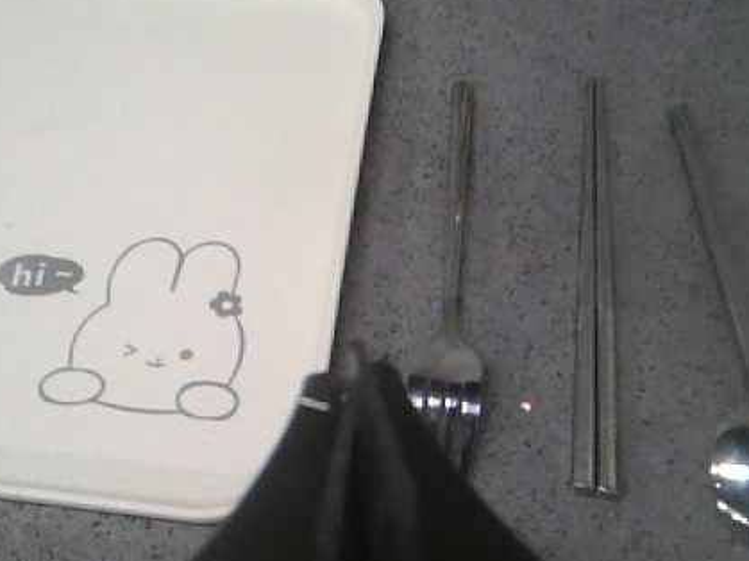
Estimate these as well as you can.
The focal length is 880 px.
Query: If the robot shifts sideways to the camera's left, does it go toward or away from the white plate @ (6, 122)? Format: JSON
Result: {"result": "toward"}
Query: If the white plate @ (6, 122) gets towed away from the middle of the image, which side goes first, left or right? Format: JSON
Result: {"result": "left"}
